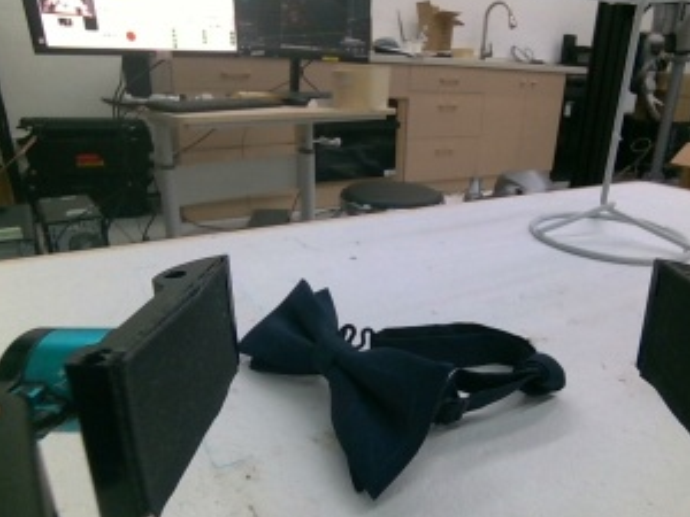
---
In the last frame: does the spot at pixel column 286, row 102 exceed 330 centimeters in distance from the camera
no
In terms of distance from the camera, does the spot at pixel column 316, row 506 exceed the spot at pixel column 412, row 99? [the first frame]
no
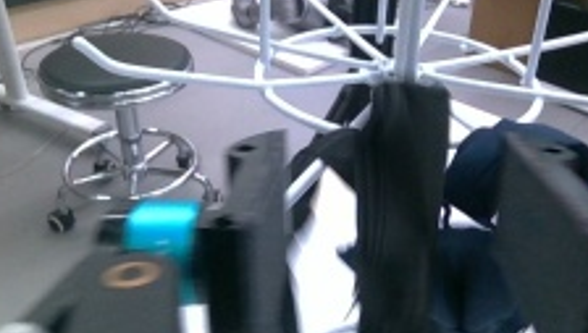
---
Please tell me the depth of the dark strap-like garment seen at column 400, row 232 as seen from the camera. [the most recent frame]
13.4 centimeters
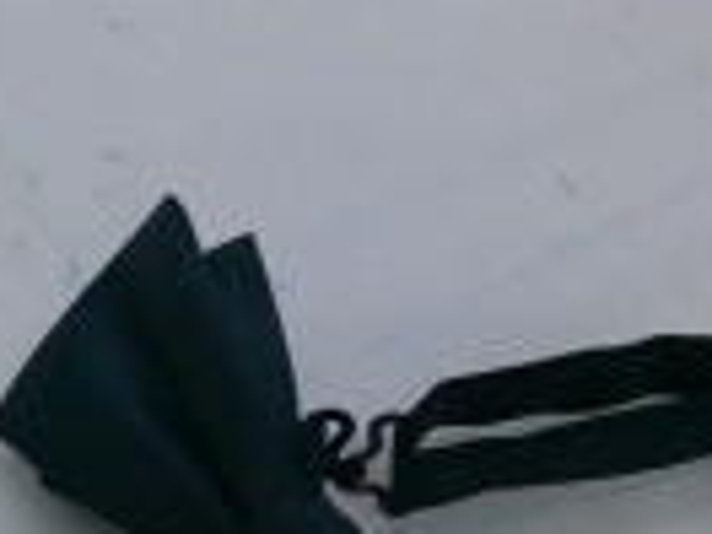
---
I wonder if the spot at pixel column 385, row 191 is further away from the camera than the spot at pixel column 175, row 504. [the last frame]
yes
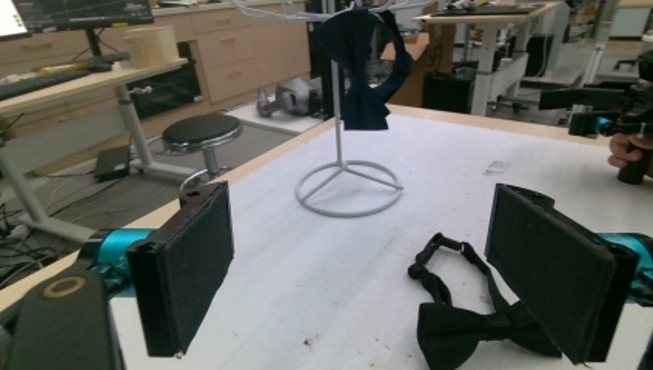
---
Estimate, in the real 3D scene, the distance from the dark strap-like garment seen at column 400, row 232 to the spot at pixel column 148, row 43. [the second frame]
127.9 centimeters
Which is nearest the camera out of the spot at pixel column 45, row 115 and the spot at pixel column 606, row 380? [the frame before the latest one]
the spot at pixel column 606, row 380
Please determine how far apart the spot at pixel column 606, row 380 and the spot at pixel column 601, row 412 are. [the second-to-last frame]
0.5 centimeters
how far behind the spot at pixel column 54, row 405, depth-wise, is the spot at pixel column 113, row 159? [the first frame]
244.7 centimeters
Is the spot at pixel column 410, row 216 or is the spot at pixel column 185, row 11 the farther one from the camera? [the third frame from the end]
the spot at pixel column 185, row 11
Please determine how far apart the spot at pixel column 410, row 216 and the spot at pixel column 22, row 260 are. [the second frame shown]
138.0 centimeters
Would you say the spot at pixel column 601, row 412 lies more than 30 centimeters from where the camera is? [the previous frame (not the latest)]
no
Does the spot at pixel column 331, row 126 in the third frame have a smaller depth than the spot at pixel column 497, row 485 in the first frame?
no
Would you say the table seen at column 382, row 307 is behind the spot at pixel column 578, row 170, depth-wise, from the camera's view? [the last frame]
no
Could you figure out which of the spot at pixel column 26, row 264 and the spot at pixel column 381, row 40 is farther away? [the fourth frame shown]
the spot at pixel column 381, row 40
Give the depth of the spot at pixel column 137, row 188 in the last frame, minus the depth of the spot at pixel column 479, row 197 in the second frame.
166.4 centimeters
